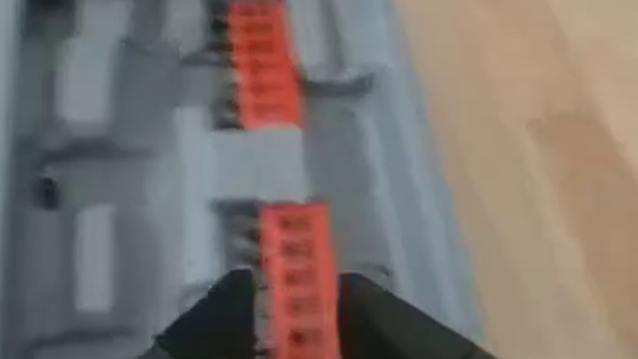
- In this picture, how far from the camera is the spot at pixel (x=354, y=29)?
A: 143mm
B: 203mm
C: 101mm
- B
- how far is it the spot at pixel (x=354, y=29) to the spot at pixel (x=87, y=47)
A: 187mm
B: 89mm
C: 43mm
D: 389mm
- B
- Checking: how far is the spot at pixel (x=91, y=150) from my camera right now?
A: 359mm
B: 165mm
- B
- For the log: distance between the spot at pixel (x=416, y=294) and the spot at pixel (x=285, y=215)?
A: 44mm
B: 10mm
C: 94mm
D: 20mm
- A
